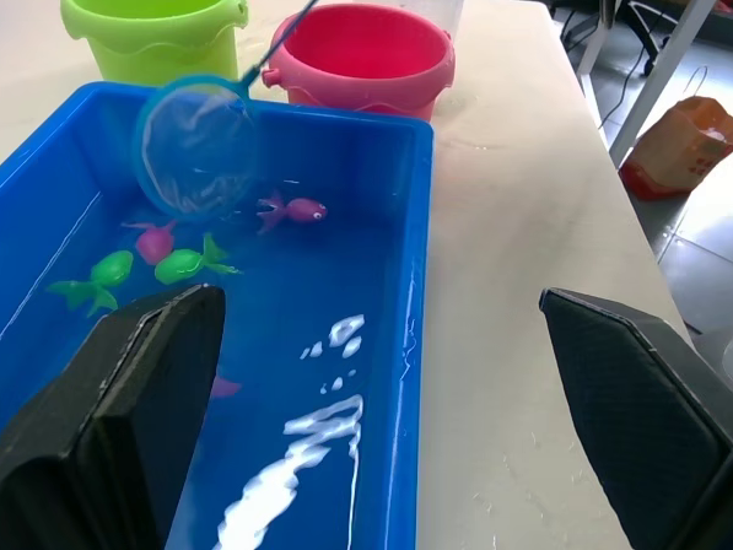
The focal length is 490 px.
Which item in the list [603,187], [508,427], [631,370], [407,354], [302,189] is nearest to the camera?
[631,370]

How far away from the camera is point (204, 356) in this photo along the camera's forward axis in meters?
0.088

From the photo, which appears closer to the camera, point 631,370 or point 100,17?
point 631,370

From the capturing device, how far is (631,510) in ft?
0.233

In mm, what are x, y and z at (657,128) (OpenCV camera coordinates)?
(810, -409, 1322)

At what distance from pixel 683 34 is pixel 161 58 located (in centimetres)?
119.6

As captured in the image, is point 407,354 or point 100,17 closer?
point 407,354

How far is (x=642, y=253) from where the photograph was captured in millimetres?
300

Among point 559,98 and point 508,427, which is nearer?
point 508,427

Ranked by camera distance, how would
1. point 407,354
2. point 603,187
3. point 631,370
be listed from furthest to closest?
point 603,187 → point 407,354 → point 631,370

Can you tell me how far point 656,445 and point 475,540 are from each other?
129 mm

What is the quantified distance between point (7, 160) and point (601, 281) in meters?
0.306

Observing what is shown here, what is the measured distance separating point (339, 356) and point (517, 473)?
0.087m

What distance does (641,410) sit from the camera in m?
0.069

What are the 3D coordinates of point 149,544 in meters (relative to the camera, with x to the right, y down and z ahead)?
(-0.030, 0.037, 0.066)

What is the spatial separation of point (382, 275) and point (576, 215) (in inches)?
6.13

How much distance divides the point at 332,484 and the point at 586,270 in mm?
198

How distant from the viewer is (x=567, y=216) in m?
0.321

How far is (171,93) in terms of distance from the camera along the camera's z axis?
22.0 cm

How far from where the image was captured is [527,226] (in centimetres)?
31.1

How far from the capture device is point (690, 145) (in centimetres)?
123.6

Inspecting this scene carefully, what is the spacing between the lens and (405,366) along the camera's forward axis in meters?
0.139

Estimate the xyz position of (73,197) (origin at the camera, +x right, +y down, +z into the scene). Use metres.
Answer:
(-0.144, -0.038, 0.236)
